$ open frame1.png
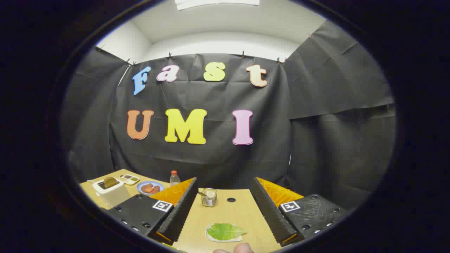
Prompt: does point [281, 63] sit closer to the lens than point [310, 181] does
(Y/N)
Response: N.

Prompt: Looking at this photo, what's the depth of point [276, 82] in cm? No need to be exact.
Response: 87 cm.

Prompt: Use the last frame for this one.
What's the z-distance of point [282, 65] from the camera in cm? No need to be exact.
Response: 88 cm.

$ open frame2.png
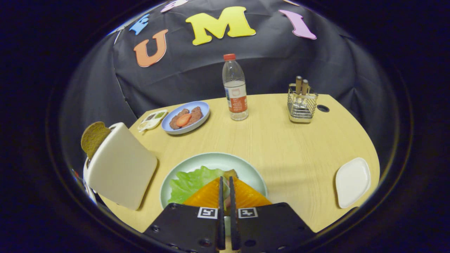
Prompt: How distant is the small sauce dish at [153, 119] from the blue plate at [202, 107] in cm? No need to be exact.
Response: 28 cm.

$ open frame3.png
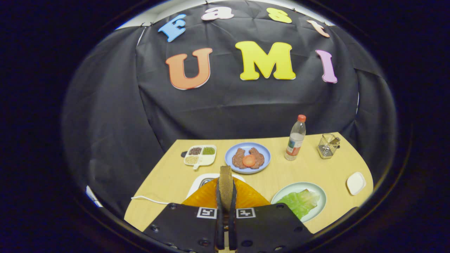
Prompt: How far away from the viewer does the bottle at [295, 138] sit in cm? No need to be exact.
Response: 40 cm.

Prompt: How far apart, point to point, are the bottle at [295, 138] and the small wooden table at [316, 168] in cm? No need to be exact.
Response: 21 cm.

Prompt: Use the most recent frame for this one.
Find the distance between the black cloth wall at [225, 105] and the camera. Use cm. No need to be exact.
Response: 72 cm.

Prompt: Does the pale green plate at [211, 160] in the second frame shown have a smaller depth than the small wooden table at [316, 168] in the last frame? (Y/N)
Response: Y.

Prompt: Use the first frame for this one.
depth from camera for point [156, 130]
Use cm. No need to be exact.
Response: 85 cm.

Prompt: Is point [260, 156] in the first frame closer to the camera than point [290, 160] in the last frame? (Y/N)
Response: N.

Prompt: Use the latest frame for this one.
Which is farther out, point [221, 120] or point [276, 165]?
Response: Point [221, 120].

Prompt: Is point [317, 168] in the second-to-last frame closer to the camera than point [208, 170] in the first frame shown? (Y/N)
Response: Y.

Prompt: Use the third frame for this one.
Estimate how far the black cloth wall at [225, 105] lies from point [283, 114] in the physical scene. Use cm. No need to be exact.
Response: 40 cm.

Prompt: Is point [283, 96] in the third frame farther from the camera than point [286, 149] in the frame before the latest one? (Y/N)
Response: Y.

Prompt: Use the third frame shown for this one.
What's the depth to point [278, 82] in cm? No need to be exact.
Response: 61 cm.

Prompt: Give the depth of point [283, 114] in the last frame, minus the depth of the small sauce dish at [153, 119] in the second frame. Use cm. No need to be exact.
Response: 21 cm.

